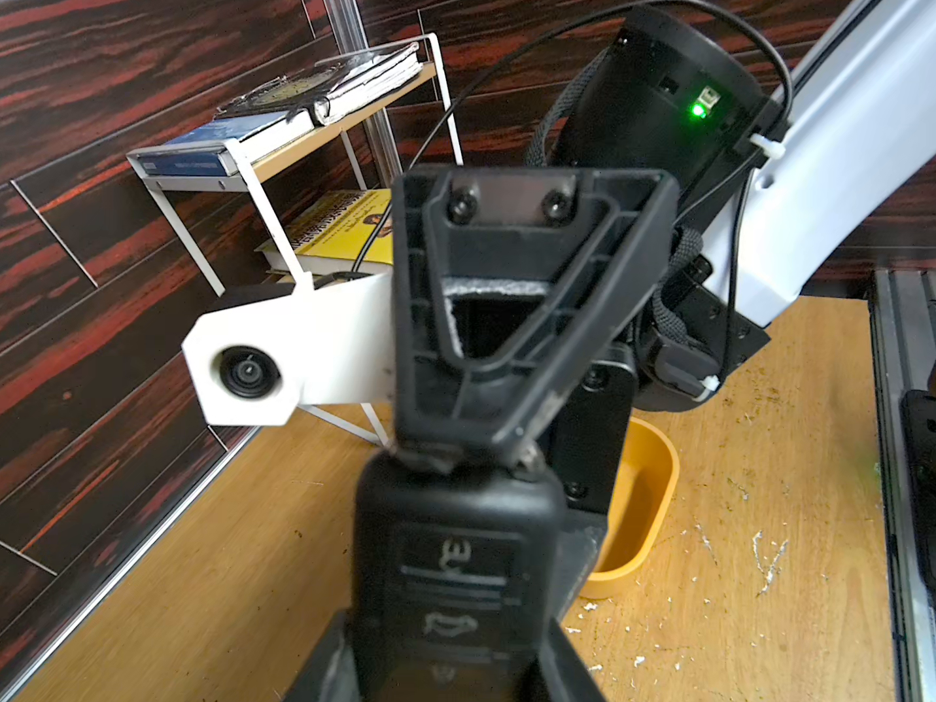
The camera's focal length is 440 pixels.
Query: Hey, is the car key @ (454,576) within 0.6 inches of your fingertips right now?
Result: no
